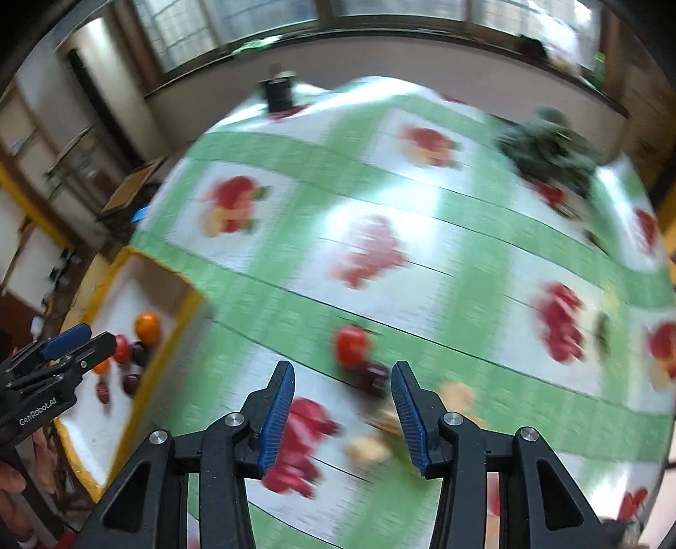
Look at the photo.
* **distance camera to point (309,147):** 12.9 in
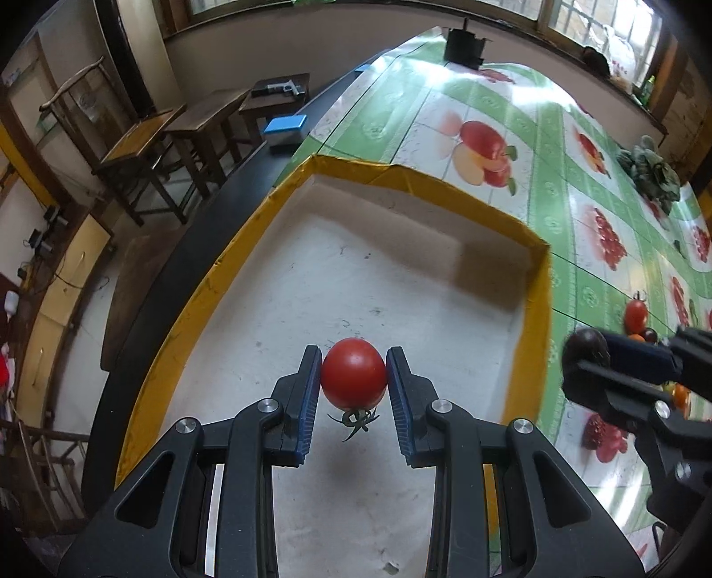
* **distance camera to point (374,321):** 6.8 in
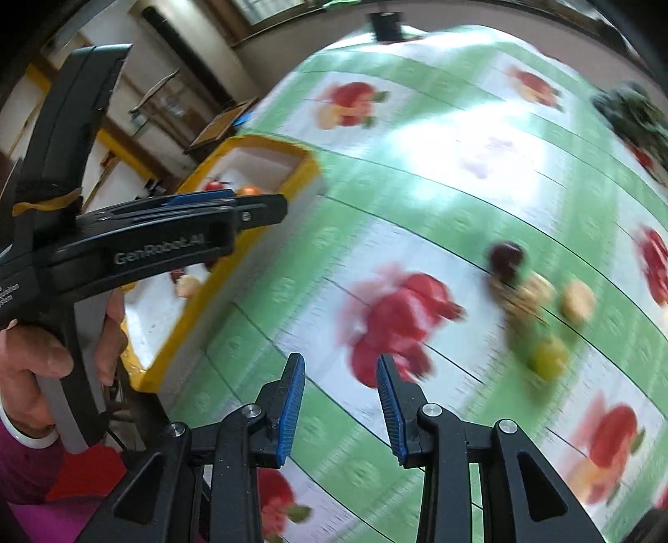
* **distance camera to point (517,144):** 7.1 in
